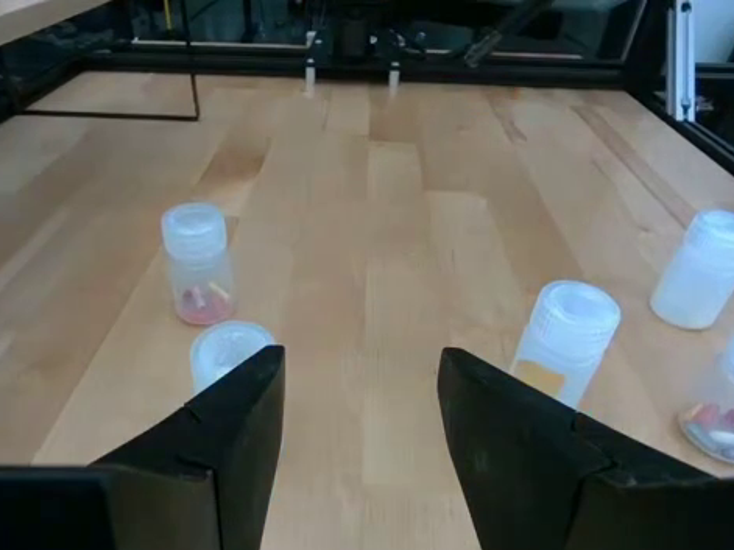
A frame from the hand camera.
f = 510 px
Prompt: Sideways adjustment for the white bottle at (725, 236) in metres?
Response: Right by 0.196 meters

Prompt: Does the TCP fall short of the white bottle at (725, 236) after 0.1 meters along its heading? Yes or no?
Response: Yes

